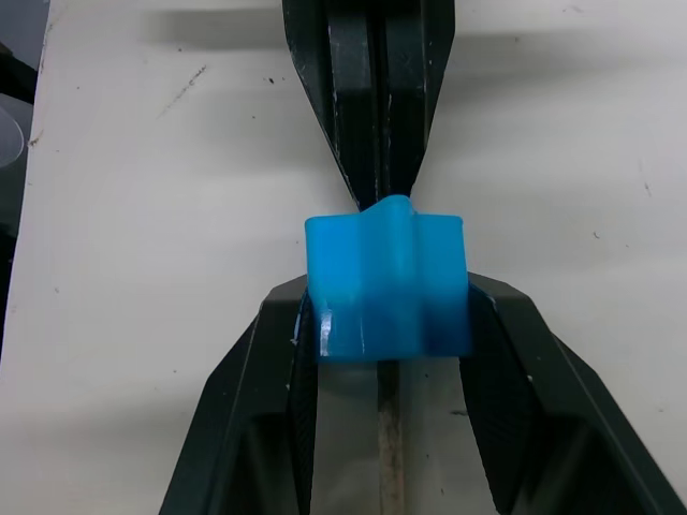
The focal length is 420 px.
distance from camera to point (x=287, y=327) in centimeters? Use a full sentence.
From where the picture was taken, point (x=287, y=327) is about 7.0 cm away.

Camera distance of point (x=123, y=260) in centimeters? Use a full sentence.
The depth of point (x=123, y=260) is 10.2 cm.

How far away from the viewer does point (x=435, y=297) sit in centimeters? Use a full sentence.
From where the picture was taken, point (x=435, y=297) is about 7.9 cm away.

i need the depth for point (x=478, y=280)
[centimeters] Use a full sentence.
The distance from the camera to point (x=478, y=280) is 8.5 cm.

How far does the camera sit from point (x=443, y=461) in centimeters? Use a full sentence.
The photo places point (x=443, y=461) at a depth of 8.6 cm.

In this picture, how far from the camera is point (x=506, y=297) in centimeters? Use a full sentence.
In this image, the depth of point (x=506, y=297) is roughly 7.5 cm.

Does point (x=293, y=333) sit beyond the 10 cm mark from the camera? Yes or no?
No

